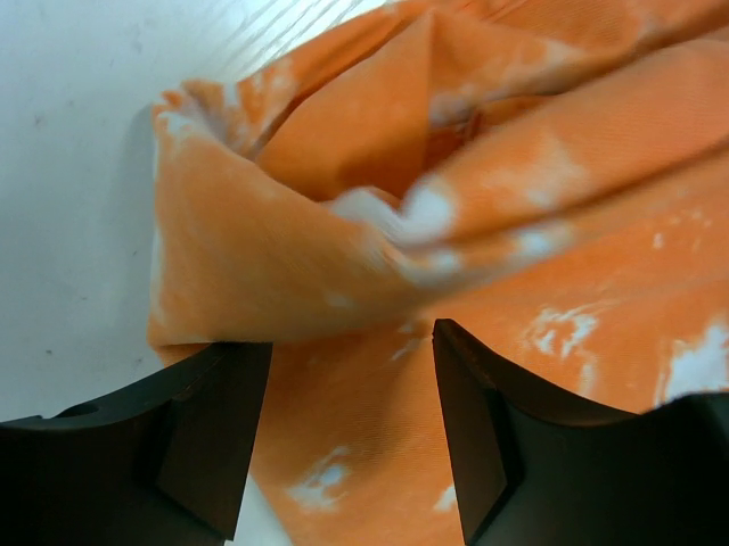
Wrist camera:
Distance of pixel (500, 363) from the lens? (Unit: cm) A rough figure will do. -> 10 cm
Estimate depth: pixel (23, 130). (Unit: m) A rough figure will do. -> 0.12 m
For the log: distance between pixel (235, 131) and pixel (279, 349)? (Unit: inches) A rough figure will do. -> 3 in
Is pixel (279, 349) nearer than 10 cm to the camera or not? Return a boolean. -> False
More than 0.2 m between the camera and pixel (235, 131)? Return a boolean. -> False
